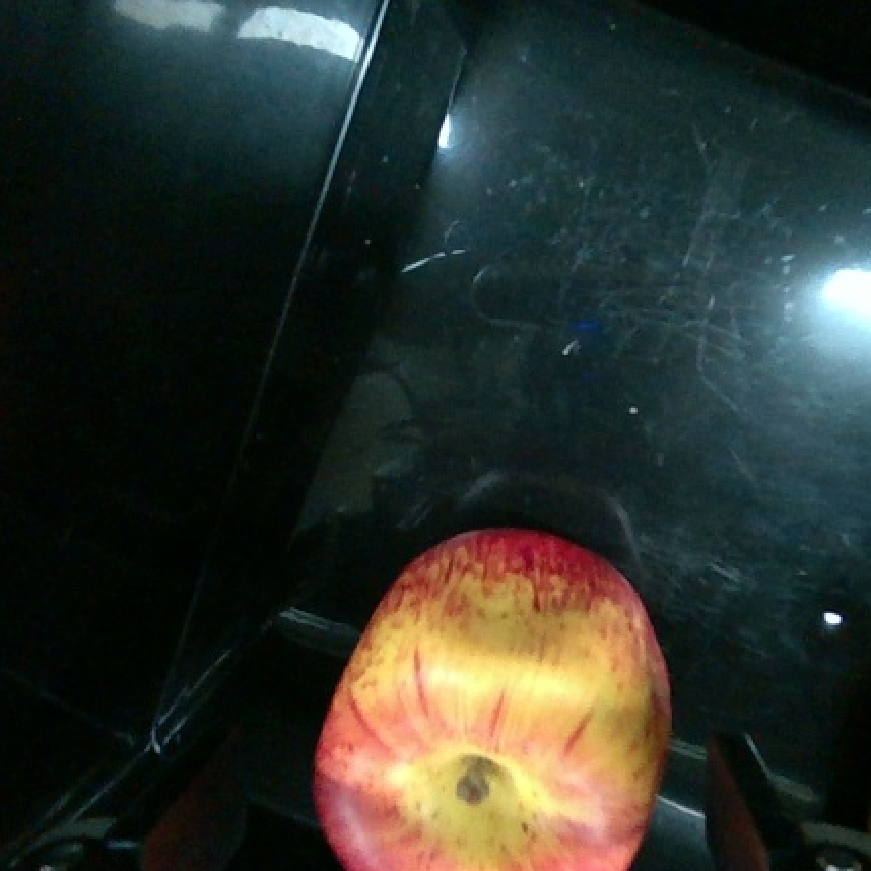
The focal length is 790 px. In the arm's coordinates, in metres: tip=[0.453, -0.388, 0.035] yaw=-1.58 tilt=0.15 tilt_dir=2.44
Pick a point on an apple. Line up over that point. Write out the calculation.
Apple: at (498, 733)
Spot straight below the gripper: (474, 777)
Offset right in the picture ≈ 0.009 m
Offset up in the picture ≈ 0.027 m
Picture right, in the arm's axes = (cos(yaw), sin(yaw)) = (cos(-1.58), sin(-1.58)) = (-0.009, -1.000)
Picture up, in the arm's axes = (-sin(yaw), cos(yaw)) = (1.000, -0.009)
Move = offset right * picture right + offset up * picture up = 0.009 * (-0.009, -1.000) + 0.027 * (1.000, -0.009) = (0.027, -0.009) m
Goal = tip + move = (0.453, -0.388) + (0.027, -0.009) = (0.480, -0.397) m
Distance to move = sqrt(0.027^2 + (-0.009)^2) = 0.028 m
Lined up to begin with (within 0.02 m)? 0.028 >= 0.02, so no
